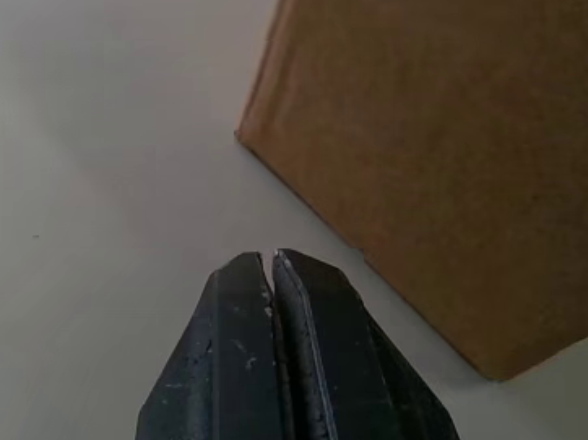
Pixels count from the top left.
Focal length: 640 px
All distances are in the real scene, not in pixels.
The spot at pixel (2, 54) from the spot at pixel (444, 309), distance? Reply in plain English. roughly 11.4 centimetres
How far into the scene is the spot at pixel (566, 291), counting from the camera? Reply in plain English. Its depth is about 10.8 centimetres.
Depth reading at the spot at pixel (2, 54)? Reply in plain English. The spot at pixel (2, 54) sits about 14.3 centimetres away.
The spot at pixel (315, 390) to the spot at pixel (544, 345), how far? Reply in plain English. 6.9 centimetres or so.
distance from camera to the spot at pixel (288, 125)? Reply in plain English. The spot at pixel (288, 125) sits about 13.2 centimetres away.
Give the depth of the spot at pixel (315, 390) relative to the camera. Reply in plain English. About 6.5 centimetres from the camera.
For the log: distance between the spot at pixel (566, 291) and the spot at pixel (103, 267)? Reply in plain English. approx 8.3 centimetres
